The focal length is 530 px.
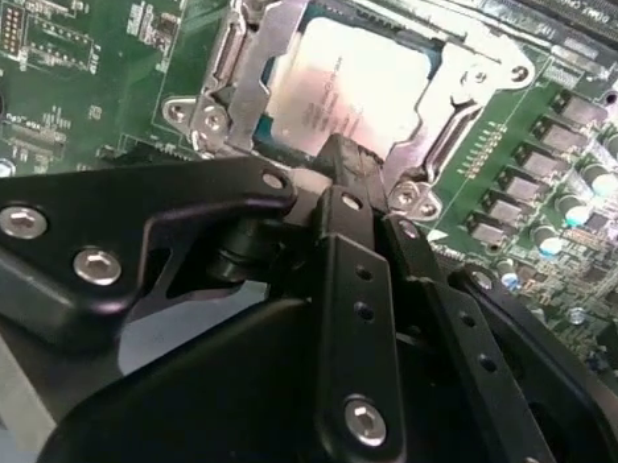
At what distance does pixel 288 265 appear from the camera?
117 millimetres

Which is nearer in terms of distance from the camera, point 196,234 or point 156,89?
point 196,234

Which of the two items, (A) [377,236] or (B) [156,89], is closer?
(A) [377,236]

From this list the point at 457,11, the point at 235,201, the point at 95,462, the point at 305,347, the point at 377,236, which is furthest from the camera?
the point at 457,11

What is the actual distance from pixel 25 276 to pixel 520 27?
0.145 m

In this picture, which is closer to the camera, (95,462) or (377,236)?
(95,462)

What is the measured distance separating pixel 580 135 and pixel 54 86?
0.571 feet

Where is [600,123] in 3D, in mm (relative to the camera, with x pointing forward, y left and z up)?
(169, -96, 36)

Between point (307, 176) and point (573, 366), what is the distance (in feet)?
0.245

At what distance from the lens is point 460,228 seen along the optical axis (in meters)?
0.196

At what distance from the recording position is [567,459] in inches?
3.79

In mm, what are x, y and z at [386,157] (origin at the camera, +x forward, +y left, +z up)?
(170, -25, 24)

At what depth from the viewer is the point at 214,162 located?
11.0 cm

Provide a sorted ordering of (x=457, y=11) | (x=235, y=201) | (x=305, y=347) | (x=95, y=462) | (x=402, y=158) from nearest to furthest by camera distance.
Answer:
1. (x=95, y=462)
2. (x=305, y=347)
3. (x=235, y=201)
4. (x=457, y=11)
5. (x=402, y=158)

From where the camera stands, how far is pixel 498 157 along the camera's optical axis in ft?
0.583

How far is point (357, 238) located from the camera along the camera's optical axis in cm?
11.2

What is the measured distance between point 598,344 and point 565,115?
116 millimetres

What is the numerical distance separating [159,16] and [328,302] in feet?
0.371

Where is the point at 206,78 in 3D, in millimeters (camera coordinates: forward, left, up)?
(160, 32, 48)

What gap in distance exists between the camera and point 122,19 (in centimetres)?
15.4

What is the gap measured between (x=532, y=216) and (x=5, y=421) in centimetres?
17.5

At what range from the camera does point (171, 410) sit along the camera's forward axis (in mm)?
65

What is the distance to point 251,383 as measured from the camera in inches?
2.92
